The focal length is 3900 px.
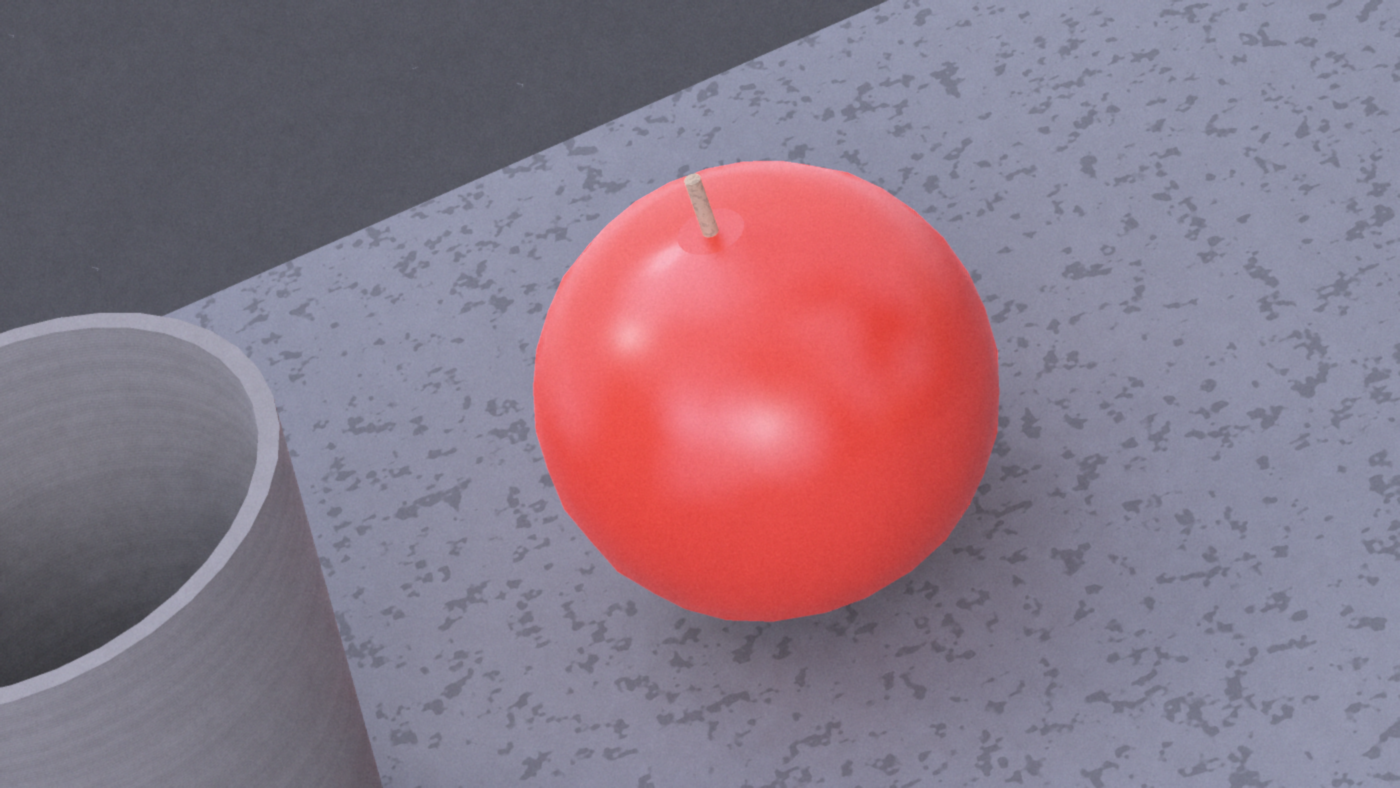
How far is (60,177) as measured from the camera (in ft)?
7.846

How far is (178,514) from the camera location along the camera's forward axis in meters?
0.570

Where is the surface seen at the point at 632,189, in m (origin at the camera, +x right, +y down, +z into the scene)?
(-0.012, -0.036, 0.689)

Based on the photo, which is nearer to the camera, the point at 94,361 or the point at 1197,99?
the point at 94,361

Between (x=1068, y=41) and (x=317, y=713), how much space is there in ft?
0.709

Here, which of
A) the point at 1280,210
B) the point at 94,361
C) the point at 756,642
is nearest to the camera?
the point at 94,361

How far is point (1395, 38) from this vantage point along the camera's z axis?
2.175 ft

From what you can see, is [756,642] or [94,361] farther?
[756,642]

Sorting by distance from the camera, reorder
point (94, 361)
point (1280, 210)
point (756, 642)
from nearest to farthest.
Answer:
point (94, 361)
point (756, 642)
point (1280, 210)

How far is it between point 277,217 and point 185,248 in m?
0.058

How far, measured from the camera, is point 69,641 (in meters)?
0.581

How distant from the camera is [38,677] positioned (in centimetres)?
50.1

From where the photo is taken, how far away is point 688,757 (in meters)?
0.585

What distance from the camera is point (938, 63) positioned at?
2.269 ft

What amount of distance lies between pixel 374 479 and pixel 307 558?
0.385ft

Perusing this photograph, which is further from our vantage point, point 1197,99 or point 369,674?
point 1197,99

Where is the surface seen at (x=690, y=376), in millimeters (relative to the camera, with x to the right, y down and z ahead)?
(-1, -2, 558)

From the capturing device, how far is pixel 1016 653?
58.2 centimetres

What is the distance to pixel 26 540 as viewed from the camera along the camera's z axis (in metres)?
0.571

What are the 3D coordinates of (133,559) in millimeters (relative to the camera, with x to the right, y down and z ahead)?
(-84, 24, 576)

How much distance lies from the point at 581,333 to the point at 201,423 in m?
0.057

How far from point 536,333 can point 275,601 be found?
0.502 feet

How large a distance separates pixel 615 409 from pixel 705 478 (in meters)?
0.017
